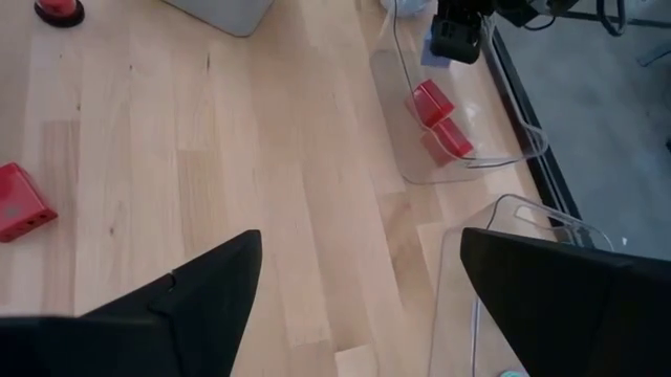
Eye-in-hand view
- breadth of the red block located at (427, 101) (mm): 57
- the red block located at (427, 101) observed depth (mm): 483
